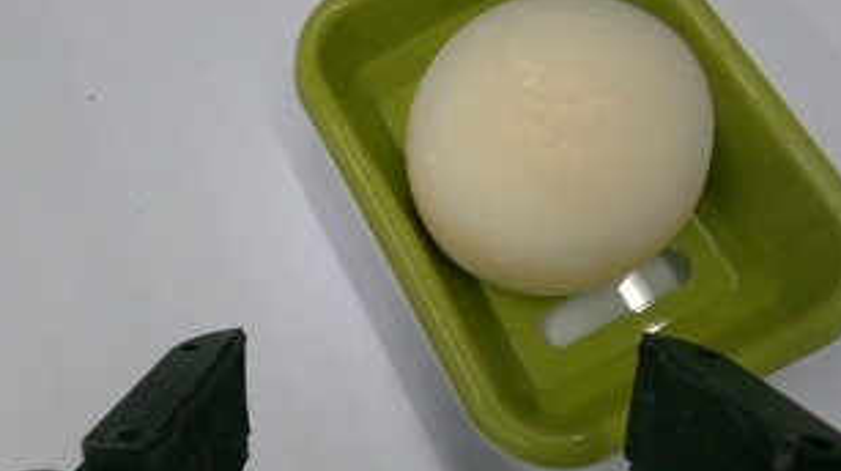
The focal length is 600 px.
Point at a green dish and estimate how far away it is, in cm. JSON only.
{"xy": [806, 223], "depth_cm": 13.0}
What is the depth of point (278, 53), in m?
0.190
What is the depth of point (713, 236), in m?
0.151
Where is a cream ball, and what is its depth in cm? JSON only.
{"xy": [560, 141], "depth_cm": 12.2}
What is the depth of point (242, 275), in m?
0.177
